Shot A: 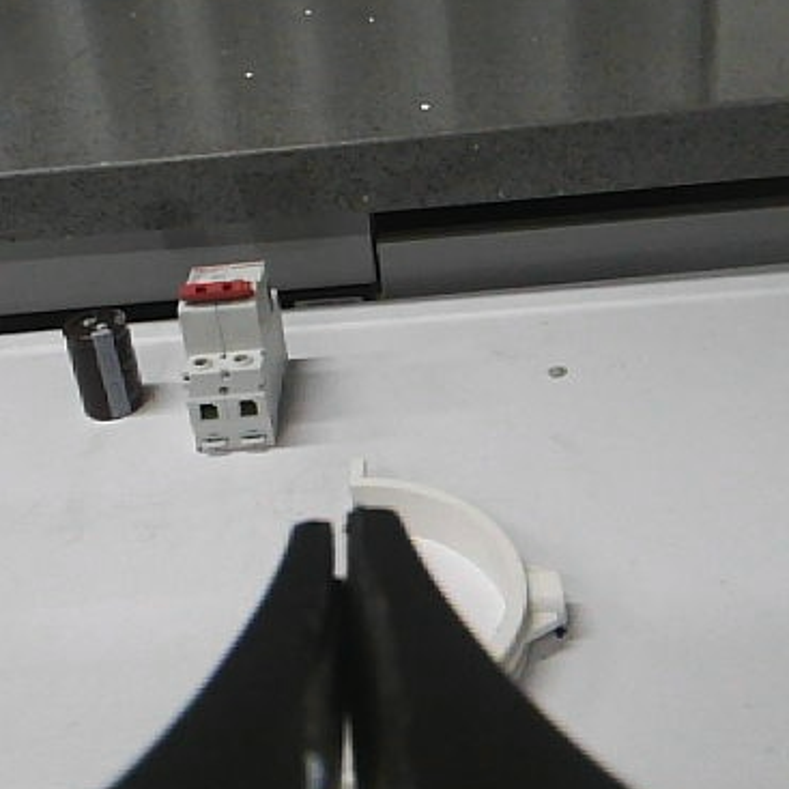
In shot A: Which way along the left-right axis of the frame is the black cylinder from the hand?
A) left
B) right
A) left
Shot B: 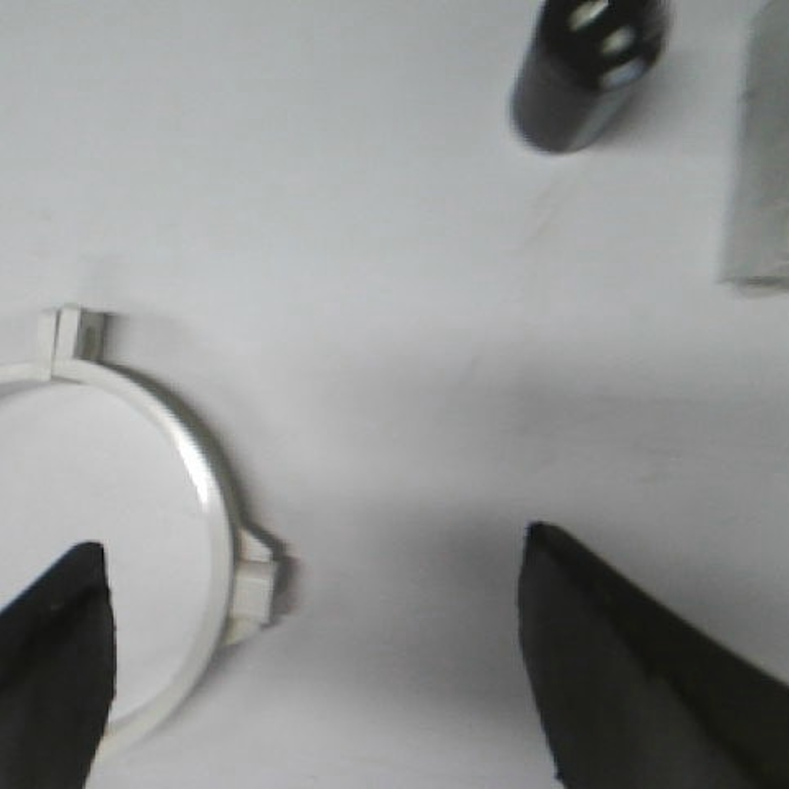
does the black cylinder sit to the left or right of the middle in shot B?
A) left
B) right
B) right
